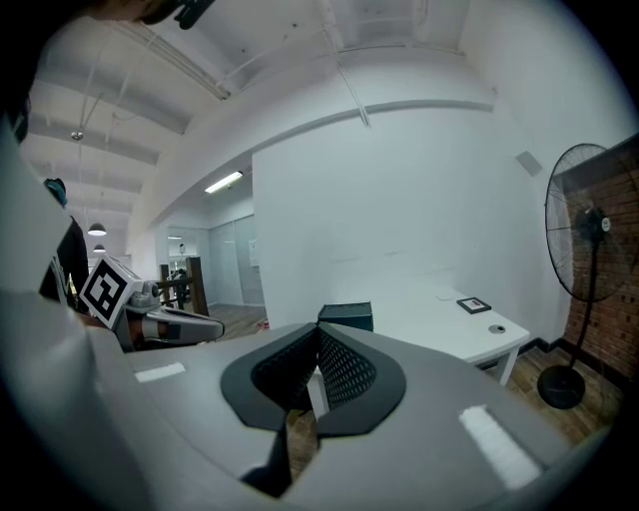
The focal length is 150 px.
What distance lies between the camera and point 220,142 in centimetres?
121.6

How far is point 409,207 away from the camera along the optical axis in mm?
801

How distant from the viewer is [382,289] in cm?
86.3

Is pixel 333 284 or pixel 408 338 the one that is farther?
pixel 333 284

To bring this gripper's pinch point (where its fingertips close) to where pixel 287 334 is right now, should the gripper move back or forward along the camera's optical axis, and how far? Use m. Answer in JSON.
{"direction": "back", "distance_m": 0.019}

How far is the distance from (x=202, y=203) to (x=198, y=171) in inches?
127.19

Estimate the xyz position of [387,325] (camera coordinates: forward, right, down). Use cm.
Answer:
(58.7, 29.1, 32.0)

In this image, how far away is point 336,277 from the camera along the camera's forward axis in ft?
3.117

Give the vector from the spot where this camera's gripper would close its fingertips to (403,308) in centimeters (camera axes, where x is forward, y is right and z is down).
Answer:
(59.6, 43.9, 24.2)

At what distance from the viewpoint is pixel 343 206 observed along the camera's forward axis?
92.0 cm

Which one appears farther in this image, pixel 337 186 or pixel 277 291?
pixel 277 291

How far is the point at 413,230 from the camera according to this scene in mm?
799

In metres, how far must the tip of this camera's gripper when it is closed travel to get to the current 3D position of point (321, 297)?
0.913

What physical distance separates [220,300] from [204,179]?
382.8cm

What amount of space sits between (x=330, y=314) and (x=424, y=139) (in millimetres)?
1210

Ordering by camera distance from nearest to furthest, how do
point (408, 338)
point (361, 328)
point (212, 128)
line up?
point (408, 338) → point (361, 328) → point (212, 128)

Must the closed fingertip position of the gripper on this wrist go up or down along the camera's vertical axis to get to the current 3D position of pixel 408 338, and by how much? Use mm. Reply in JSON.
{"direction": "down", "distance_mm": 264}

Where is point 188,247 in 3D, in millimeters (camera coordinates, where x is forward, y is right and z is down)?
(3560, -3840, -154)

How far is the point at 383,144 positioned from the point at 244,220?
3576mm

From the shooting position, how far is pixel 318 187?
96.8cm

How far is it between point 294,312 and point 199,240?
4317mm

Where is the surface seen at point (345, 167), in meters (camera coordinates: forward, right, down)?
(0.906, 0.165, -0.558)

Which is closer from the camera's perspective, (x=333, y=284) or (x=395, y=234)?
(x=395, y=234)

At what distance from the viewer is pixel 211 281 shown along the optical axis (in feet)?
12.825

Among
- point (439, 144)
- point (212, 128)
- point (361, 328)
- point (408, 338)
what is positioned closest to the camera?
point (408, 338)

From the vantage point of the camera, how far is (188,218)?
338.8 centimetres

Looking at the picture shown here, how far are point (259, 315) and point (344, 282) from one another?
8.722 ft
